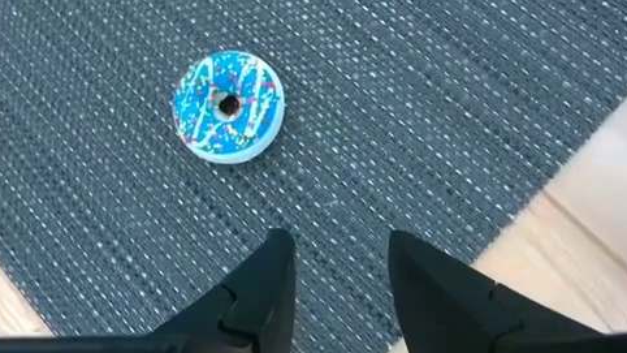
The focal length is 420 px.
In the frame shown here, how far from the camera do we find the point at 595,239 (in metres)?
0.164

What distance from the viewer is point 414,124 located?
0.180 metres

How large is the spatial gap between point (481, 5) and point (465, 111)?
0.154 ft

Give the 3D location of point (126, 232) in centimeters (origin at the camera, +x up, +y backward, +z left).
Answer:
(-2.6, -19.3, 8.6)

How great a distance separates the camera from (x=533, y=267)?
0.544 feet

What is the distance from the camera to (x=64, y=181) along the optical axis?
20.1 centimetres

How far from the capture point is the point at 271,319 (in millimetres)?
69

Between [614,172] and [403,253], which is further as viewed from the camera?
[614,172]

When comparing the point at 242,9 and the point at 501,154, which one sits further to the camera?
the point at 242,9

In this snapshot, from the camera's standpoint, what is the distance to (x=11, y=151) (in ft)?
0.681

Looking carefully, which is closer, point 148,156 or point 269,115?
point 269,115

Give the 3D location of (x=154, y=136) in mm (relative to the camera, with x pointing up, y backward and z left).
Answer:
(19, -197, 75)

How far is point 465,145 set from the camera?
0.176 meters

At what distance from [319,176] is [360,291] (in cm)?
5.1

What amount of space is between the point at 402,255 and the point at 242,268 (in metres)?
0.035

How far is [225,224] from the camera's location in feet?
0.611

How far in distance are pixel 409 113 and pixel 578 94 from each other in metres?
0.067

